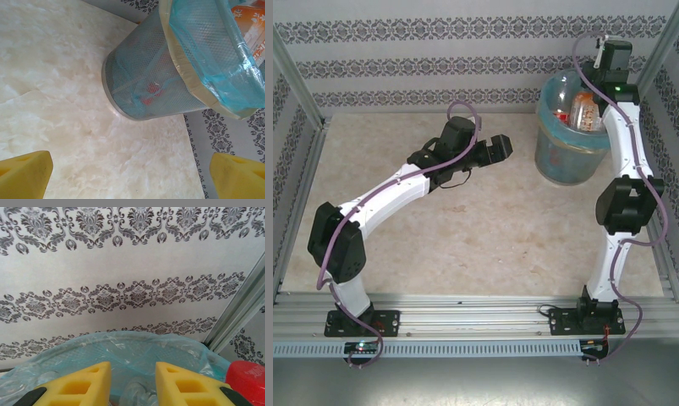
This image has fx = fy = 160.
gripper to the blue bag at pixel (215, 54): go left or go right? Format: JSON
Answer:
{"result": "right"}
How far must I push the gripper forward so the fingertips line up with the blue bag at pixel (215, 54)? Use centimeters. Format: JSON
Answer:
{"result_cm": 12.4}
